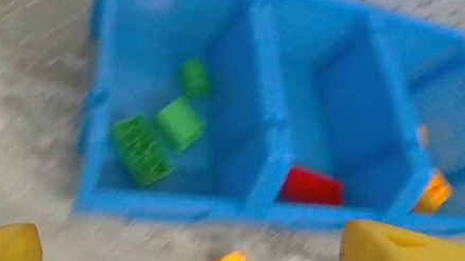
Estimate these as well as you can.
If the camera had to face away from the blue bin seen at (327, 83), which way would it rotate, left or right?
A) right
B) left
B) left
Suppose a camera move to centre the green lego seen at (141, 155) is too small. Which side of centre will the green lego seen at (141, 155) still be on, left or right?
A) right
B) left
B) left
